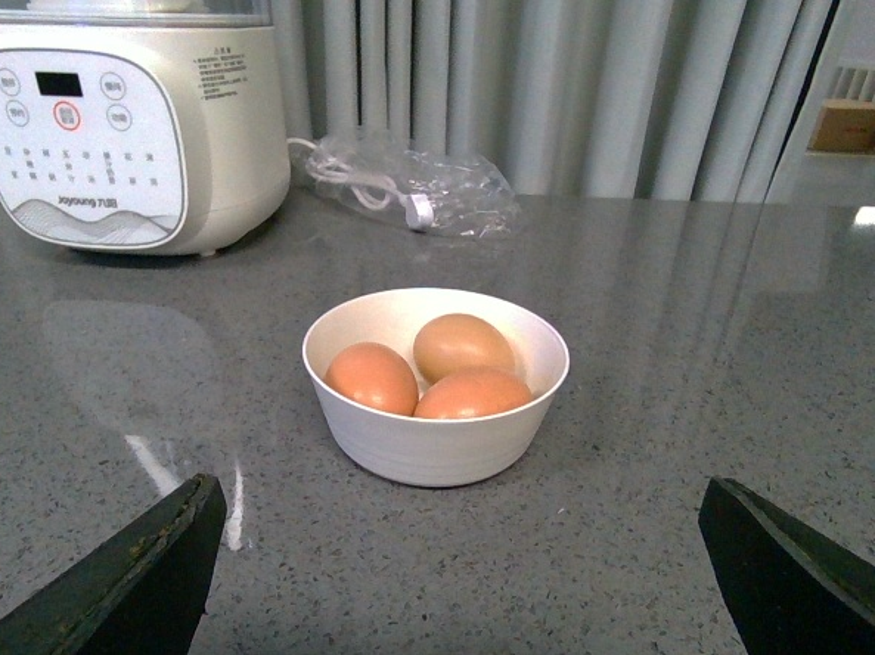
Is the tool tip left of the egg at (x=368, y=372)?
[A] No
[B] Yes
A
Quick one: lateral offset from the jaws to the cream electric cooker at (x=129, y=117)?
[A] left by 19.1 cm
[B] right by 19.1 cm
A
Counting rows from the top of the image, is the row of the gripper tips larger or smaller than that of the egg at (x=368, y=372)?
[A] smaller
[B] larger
B
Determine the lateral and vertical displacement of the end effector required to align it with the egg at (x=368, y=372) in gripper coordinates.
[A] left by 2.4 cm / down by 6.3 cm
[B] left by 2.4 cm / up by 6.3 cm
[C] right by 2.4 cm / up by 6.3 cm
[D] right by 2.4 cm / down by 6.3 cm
A
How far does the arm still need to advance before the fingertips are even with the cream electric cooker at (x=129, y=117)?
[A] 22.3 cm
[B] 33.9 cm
B
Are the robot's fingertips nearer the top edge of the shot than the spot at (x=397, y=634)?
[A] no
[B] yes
B
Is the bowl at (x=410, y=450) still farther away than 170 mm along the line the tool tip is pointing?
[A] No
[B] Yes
A
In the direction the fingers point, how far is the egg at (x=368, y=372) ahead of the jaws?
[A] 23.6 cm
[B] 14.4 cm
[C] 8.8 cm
B
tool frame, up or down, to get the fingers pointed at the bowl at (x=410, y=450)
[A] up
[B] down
B
